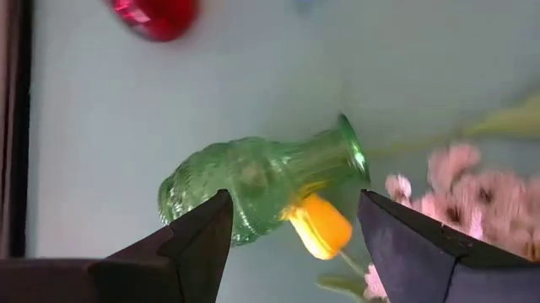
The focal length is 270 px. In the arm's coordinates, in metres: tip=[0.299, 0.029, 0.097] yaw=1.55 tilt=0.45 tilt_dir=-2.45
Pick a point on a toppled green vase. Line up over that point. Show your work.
Toppled green vase: pixel (262, 183)
Spot straight below the gripper: (319, 183)
Error right in the picture ≈ -0.031 m
Error up in the picture ≈ 0.000 m
Picture right, in the arm's axes = (cos(yaw), sin(yaw)) = (cos(1.55), sin(1.55)) = (0.021, 1.000)
Picture up, in the arm's axes = (-sin(yaw), cos(yaw)) = (-1.000, 0.021)
Move = error right × picture right + error up × picture up = -0.031 × (0.021, 1.000) + 0.000 × (-1.000, 0.021) = (-0.001, -0.031) m
New position = tip + move = (0.299, 0.029) + (-0.001, -0.031) = (0.298, -0.002) m
Length of the move = √((-0.001)² + (-0.031)²) = 0.031 m
Lined up to begin with (within 0.02 m)? 0.031 ≥ 0.02, so no
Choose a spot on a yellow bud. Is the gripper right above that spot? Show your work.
Yellow bud: pixel (319, 226)
Spot straight below the gripper: (319, 183)
Error right in the picture ≈ -0.001 m
Error up in the picture ≈ -0.030 m
Picture right, in the arm's axes = (cos(yaw), sin(yaw)) = (cos(1.55), sin(1.55)) = (0.021, 1.000)
Picture up, in the arm's axes = (-sin(yaw), cos(yaw)) = (-1.000, 0.021)
Move = error right × picture right + error up × picture up = -0.001 × (0.021, 1.000) + (-0.030) × (-1.000, 0.021) = (0.030, -0.002) m
New position = tip + move = (0.299, 0.029) + (0.030, -0.002) = (0.329, 0.027) m
Length of the move = √(0.030² + (-0.002)²) = 0.030 m
Lined up (within 0.02 m)? 0.030 ≥ 0.02, so no
